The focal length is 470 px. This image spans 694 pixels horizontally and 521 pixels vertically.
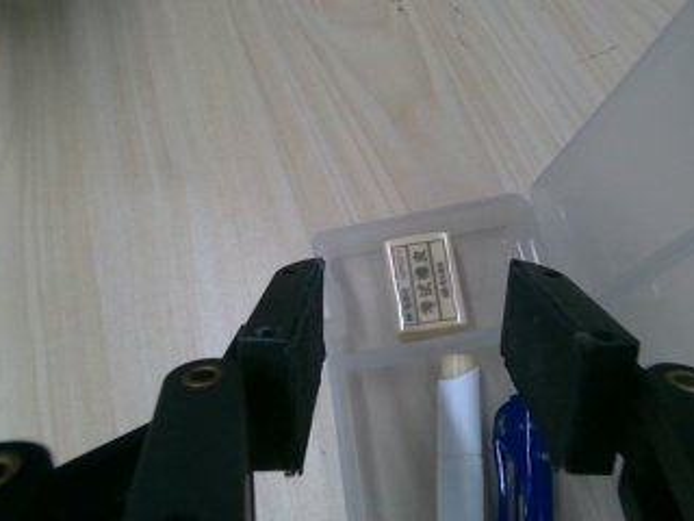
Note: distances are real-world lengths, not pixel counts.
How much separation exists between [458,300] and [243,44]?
0.161 metres

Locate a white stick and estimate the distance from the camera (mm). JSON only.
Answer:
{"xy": [460, 433], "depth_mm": 134}

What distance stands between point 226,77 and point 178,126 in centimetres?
3.2

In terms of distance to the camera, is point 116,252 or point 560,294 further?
point 116,252

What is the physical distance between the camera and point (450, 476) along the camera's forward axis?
0.133 metres

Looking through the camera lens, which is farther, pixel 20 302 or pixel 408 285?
pixel 20 302

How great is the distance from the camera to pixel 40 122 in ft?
0.729

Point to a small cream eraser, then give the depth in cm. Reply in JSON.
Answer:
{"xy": [428, 283], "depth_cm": 15.0}

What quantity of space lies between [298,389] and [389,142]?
136 millimetres

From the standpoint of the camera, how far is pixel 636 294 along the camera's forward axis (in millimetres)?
113

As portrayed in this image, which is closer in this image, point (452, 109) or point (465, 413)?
point (465, 413)

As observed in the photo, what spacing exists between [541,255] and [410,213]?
0.160ft

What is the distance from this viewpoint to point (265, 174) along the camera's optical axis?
192 millimetres

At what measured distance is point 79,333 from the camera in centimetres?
17.8

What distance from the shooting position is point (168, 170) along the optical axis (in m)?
0.200

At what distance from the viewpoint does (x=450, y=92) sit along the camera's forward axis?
0.639ft

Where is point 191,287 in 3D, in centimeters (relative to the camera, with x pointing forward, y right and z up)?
(17.8, -5.7, -1.0)

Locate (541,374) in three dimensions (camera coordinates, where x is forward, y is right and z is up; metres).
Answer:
(0.080, 0.034, -0.020)

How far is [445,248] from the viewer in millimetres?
154
